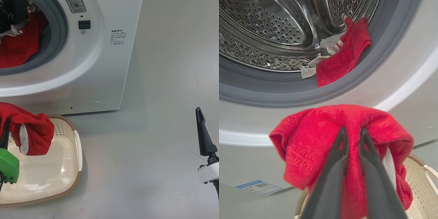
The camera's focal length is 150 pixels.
- How far does the camera sit from pixel column 421, row 43, in meters? Just the number.
= 0.177
- Could you tell me how far apart pixel column 273, row 205 and pixel column 421, row 43 really are, in meters? Just the number.
= 0.457
- Estimate the distance from the camera to pixel column 370, row 46. [meters] Just the number.
= 0.205
- Give me the depth of pixel column 273, row 205. [meters] Just the number.
= 0.377
- How far into the scene is pixel column 427, row 40, counting from the camera, in meters? Just the number.
= 0.174
- What distance separates pixel column 434, row 28 from the camera, in meters? Just the number.
= 0.163
